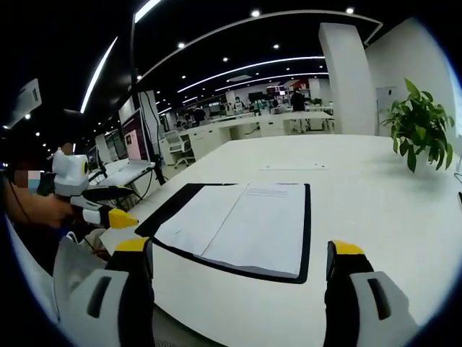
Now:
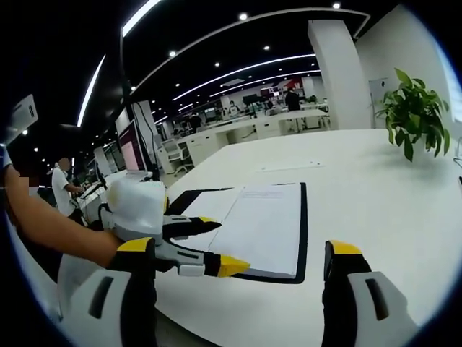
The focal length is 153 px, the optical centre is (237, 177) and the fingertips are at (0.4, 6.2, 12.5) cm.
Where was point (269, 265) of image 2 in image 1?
[272, 264]
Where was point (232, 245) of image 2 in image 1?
[235, 242]
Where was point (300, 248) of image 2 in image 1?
[303, 248]
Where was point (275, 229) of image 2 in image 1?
[279, 228]
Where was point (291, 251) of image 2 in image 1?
[295, 251]
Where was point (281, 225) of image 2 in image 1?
[285, 224]
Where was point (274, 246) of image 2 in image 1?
[278, 245]
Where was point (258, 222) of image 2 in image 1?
[261, 220]
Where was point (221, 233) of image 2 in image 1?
[223, 229]
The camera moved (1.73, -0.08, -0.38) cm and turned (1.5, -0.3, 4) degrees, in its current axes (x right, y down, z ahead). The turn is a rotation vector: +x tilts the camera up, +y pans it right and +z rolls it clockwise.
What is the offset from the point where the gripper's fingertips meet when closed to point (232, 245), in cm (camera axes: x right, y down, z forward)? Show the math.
In image 1: (235, 242)
Lens distortion: small
With the camera's turn undone = (235, 242) rotated by (-1.5, 0.3, -4) degrees = (241, 247)
Disparity in x = 241 - 232 = 9 px, too small to triangulate
Depth ≈ 29.1 cm
Right of the camera ≈ -0.9 cm
Down from the camera ≈ 14.0 cm
Offset = (right, down, depth) - fingertips = (-0.9, 14.0, 29.1) - (0.4, 6.2, 12.5) = (-1.3, 7.8, 16.6) cm
Between the fingers? no
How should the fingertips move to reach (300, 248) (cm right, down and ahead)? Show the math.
In image 1: (303, 248)
Lens distortion: too large to triangulate
Depth ≈ 24.3 cm
Right of the camera ≈ 11.7 cm
Down from the camera ≈ 13.1 cm
Offset = (right, down, depth) - fingertips = (11.7, 13.1, 24.3) - (0.4, 6.2, 12.5) = (11.3, 6.9, 11.8) cm
Between the fingers? no
